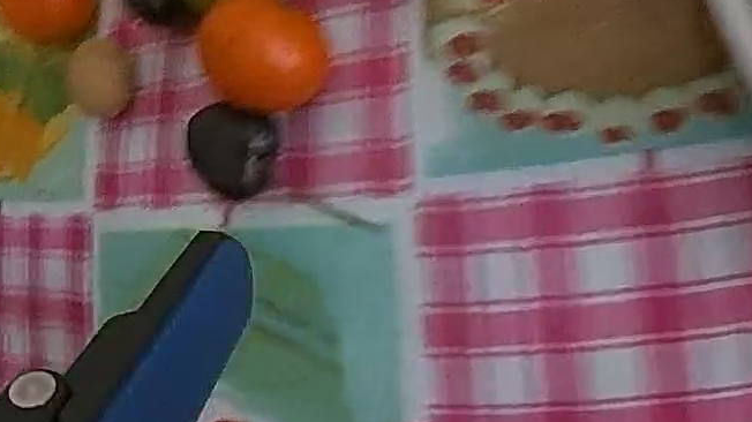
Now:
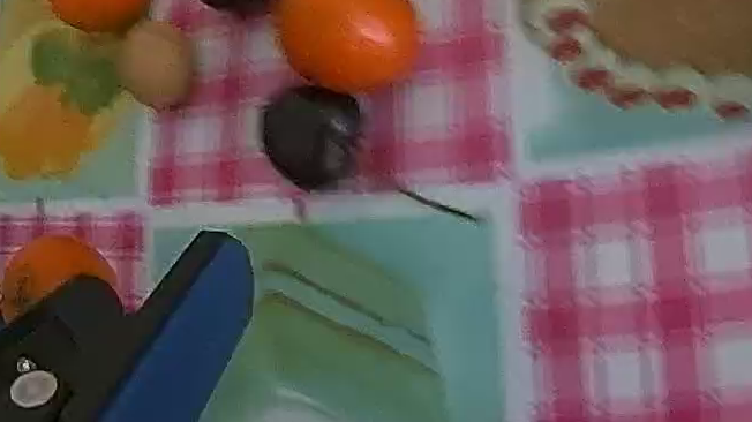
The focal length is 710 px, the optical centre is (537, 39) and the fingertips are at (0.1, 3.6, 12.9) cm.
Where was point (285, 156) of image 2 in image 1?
[209, 167]
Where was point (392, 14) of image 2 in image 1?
[302, 39]
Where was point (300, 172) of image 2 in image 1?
[223, 182]
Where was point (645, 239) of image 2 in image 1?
[532, 254]
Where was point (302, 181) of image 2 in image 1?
[225, 191]
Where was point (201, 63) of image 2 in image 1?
[140, 77]
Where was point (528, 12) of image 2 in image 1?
[430, 37]
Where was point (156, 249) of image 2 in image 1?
[101, 251]
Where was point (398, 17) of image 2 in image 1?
[307, 42]
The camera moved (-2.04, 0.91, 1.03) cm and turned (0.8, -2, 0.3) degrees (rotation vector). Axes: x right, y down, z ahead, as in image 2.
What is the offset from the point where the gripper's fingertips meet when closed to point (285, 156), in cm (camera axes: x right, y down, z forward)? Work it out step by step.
Match in image 1: (209, 167)
Lens distortion: too large to triangulate
Depth by eye ≈ 17.1 cm
Right of the camera ≈ -6.4 cm
Down from the camera ≈ 3.0 cm
Offset = (right, down, depth) - fingertips = (-6.4, 3.0, 17.1) - (0.1, 3.6, 12.9) = (-6.5, -0.6, 4.2) cm
Between the fingers? no
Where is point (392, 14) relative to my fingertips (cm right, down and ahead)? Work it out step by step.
Match in image 1: (302, 39)
Lens distortion: too large to triangulate
Depth by eye ≈ 17.1 cm
Right of the camera = (x - centre x) × depth / focal length = (392 - 537) × 17.1 / 710 = -3.5 cm
Down from the camera = (y - centre y) × depth / focal length = (14 - 39) × 17.1 / 710 = -0.6 cm
Offset = (right, down, depth) - fingertips = (-3.5, -0.6, 17.1) - (0.1, 3.6, 12.9) = (-3.6, -4.2, 4.2) cm
Between the fingers? no
